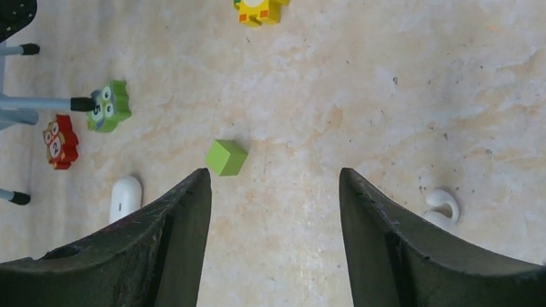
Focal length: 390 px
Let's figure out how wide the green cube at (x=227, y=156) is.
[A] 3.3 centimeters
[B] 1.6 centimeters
A
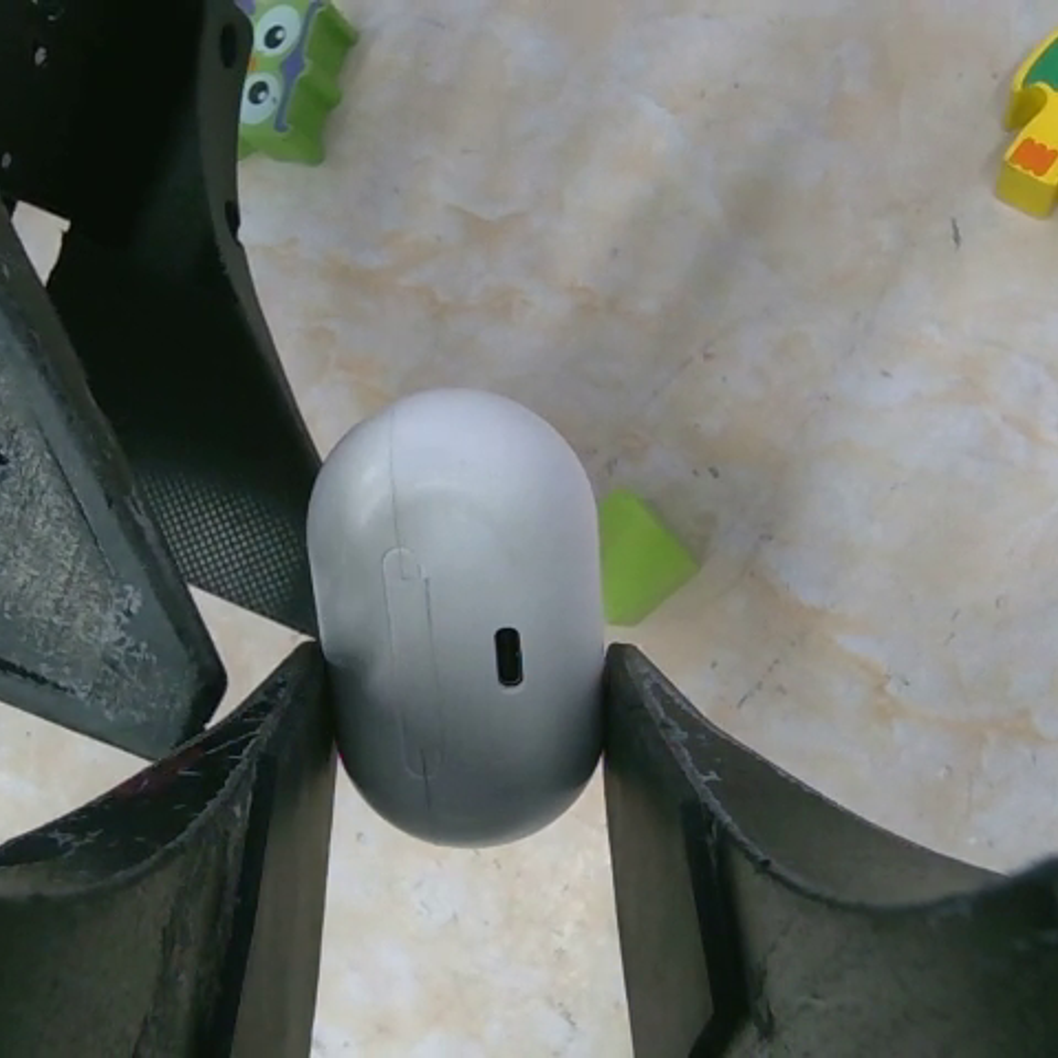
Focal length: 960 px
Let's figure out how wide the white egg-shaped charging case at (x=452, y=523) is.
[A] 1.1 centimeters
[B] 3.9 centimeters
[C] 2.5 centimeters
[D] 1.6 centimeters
B
